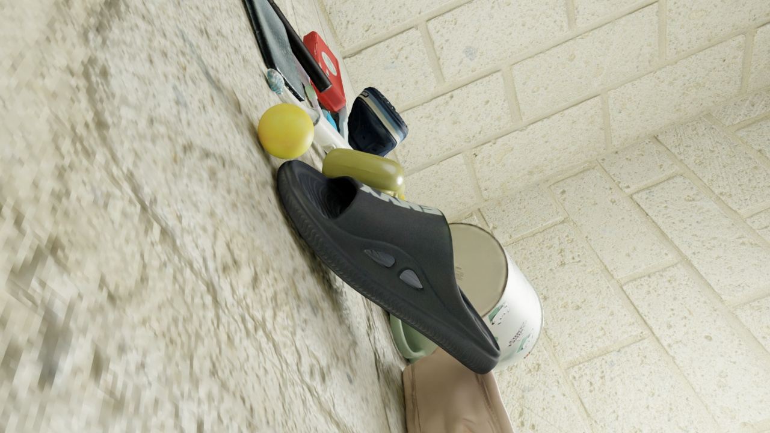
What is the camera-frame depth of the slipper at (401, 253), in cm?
46.1
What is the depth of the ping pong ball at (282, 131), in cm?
39.9
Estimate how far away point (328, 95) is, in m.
0.827
